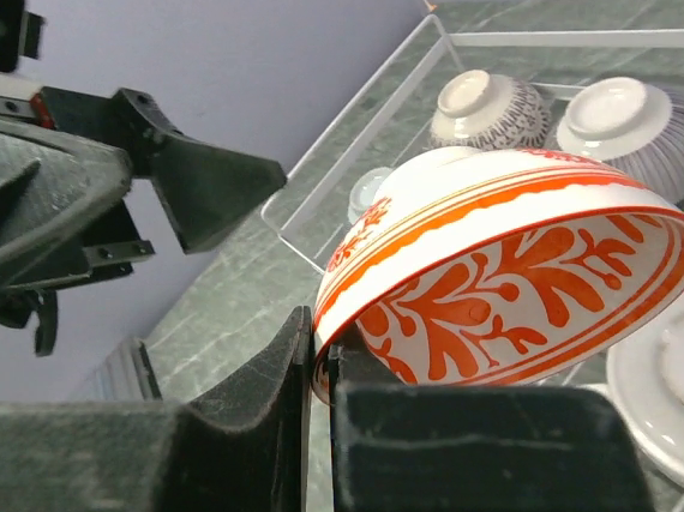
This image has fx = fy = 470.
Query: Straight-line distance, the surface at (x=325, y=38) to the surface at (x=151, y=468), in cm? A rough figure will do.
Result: Best guess: 77 cm.
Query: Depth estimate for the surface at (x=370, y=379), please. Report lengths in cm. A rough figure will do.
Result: The depth is 9 cm.
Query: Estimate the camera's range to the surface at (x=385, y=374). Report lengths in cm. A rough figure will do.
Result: Maybe 9 cm.
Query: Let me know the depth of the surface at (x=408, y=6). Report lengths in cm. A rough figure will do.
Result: Close to 77 cm.
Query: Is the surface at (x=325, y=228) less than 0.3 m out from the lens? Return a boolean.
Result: false
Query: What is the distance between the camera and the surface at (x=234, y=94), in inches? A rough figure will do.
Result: Its depth is about 27 in.
